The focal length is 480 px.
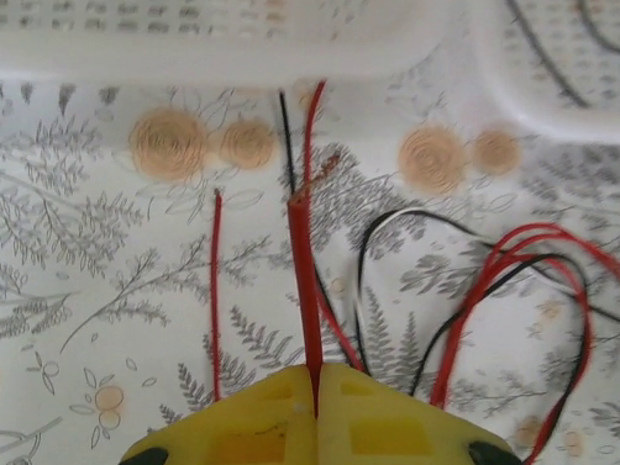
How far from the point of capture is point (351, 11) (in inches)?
8.69

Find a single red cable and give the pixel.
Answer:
[303,276]

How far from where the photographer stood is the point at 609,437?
0.911 feet

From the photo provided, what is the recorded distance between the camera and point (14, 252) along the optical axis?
0.232 meters

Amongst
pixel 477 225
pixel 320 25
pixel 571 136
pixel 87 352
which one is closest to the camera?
pixel 571 136

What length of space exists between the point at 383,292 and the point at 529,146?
13.0 cm

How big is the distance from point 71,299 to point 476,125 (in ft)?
0.795

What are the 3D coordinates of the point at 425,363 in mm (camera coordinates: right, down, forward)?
(62, 71, 263)

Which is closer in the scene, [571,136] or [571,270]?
[571,136]

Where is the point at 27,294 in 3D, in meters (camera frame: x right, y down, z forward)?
(-0.136, 0.030, 0.231)

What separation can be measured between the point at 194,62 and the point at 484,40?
0.104 m

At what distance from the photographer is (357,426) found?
0.072 meters

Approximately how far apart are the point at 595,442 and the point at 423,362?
0.114 metres

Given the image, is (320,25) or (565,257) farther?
(565,257)

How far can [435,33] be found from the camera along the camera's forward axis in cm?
17.0

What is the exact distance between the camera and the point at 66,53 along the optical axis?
0.475ft

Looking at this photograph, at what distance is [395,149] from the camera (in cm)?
27.5

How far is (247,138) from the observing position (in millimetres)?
260
